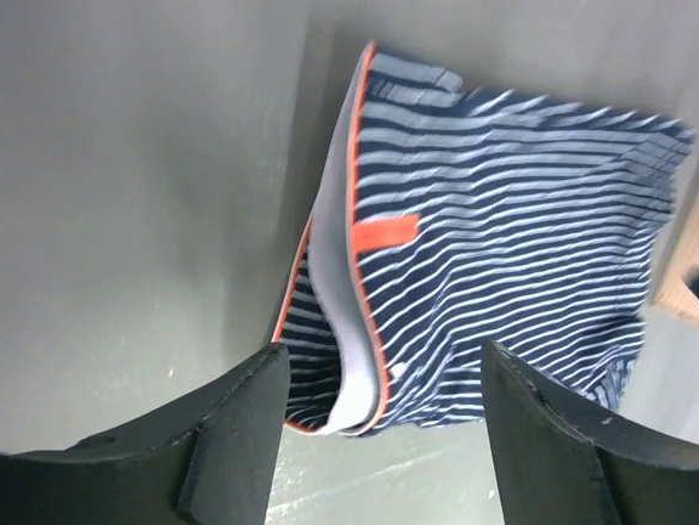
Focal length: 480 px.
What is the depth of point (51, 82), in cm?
12.3
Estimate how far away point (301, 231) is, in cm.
18.0
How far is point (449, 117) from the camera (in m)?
0.183
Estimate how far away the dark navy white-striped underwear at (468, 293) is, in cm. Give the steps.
Physical span: about 16.5 cm
Opposite edges: (436, 424), (519, 92)
Span in the image = sqrt((519 - 436)^2 + (424 - 92)^2) = 342 px
Distance = focal length * physical span / span in the image = 480 * 16.5 / 342 = 23.2 cm
